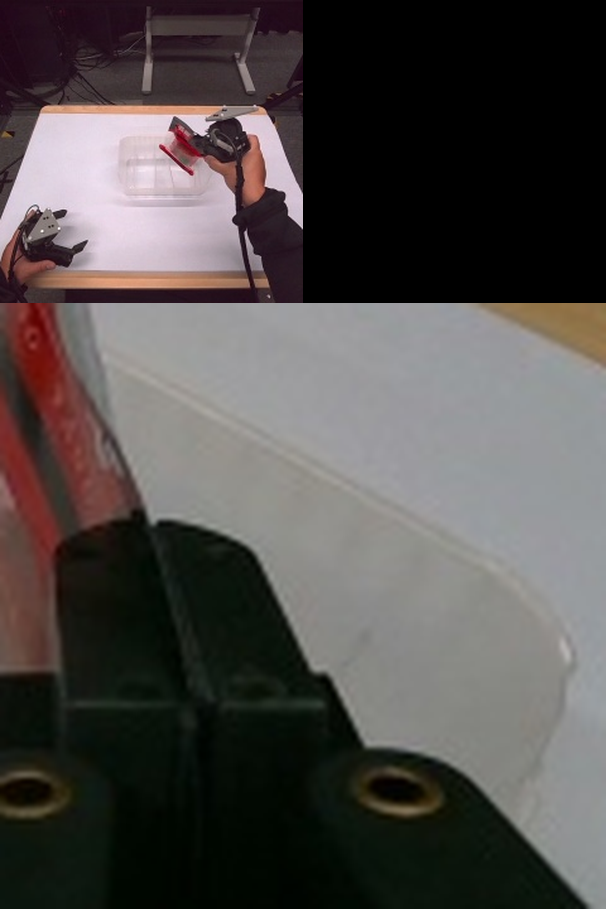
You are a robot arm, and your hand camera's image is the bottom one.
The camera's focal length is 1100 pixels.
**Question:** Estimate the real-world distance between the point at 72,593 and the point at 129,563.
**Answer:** roughly 1.1 cm

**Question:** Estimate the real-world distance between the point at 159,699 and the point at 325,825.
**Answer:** About 1.7 cm, straight-line.

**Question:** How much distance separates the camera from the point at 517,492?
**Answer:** 37.0 cm from the camera.

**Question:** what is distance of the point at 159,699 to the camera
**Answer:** It's about 8.1 cm away.

